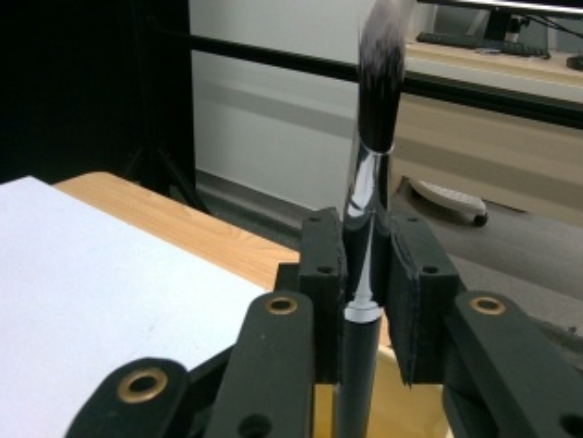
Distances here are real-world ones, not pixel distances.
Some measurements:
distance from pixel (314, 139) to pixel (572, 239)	1.23 metres.
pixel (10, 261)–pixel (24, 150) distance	0.99 metres.
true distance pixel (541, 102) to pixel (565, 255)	1.05 metres.
